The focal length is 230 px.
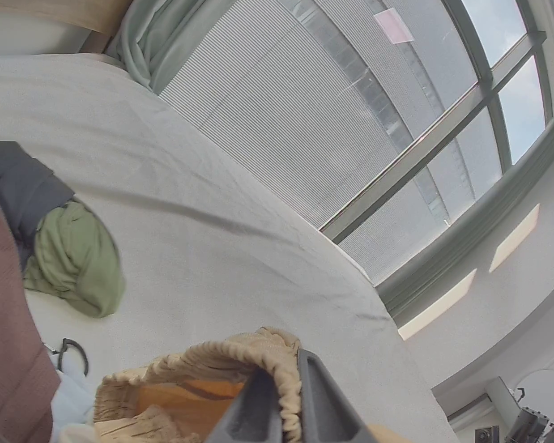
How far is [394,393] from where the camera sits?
545mm

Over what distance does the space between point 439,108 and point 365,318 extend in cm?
144.3

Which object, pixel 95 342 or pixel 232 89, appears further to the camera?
pixel 232 89

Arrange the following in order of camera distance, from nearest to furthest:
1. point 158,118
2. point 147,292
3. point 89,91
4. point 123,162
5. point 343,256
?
point 147,292, point 123,162, point 89,91, point 158,118, point 343,256

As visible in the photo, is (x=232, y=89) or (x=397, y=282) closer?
(x=232, y=89)

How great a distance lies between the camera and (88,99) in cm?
44.2

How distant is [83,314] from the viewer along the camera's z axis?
0.189 metres

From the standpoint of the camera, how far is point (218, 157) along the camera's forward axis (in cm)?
92.6

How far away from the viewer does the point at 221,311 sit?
347mm

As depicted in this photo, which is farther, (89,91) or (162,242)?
(89,91)

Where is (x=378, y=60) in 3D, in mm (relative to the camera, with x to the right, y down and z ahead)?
(553, -902, 1077)

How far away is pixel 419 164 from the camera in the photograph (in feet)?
4.276

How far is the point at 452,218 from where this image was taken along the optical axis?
1.652m

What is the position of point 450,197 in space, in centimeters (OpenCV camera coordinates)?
(134.6, -20.0, 153.8)

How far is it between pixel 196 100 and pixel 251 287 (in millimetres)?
999

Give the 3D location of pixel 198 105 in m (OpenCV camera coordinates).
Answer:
(-0.391, -0.574, 1.056)

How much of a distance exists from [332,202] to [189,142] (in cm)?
101.4

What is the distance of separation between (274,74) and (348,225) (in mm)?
984

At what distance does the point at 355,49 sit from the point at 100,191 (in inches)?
52.08

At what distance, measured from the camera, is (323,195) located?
1.481 m

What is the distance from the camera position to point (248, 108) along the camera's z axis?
3.672 feet

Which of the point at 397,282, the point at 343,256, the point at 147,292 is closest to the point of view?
the point at 147,292

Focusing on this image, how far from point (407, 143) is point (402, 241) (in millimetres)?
737
